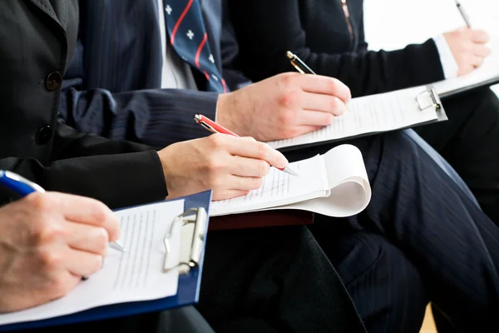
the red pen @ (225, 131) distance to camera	0.977 meters.
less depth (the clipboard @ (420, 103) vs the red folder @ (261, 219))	The red folder.
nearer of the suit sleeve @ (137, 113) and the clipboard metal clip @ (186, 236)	The clipboard metal clip.
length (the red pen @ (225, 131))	0.144 meters.
